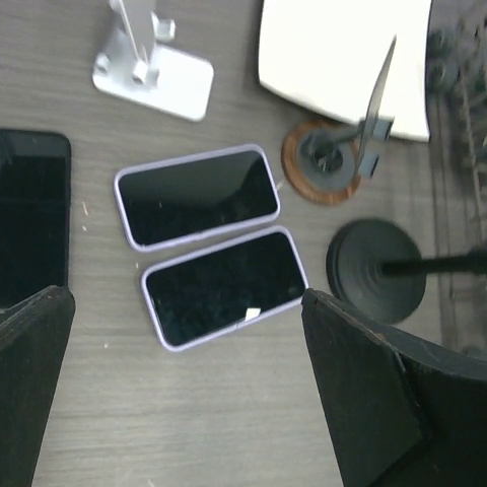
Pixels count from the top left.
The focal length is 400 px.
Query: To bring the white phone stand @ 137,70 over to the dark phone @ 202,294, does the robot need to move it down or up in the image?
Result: down
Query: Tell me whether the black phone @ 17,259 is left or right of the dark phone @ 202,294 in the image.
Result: left
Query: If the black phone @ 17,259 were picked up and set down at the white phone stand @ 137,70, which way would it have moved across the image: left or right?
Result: right
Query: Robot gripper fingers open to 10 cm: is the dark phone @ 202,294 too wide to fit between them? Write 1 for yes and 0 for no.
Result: 0
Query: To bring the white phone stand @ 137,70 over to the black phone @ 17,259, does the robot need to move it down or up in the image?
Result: down
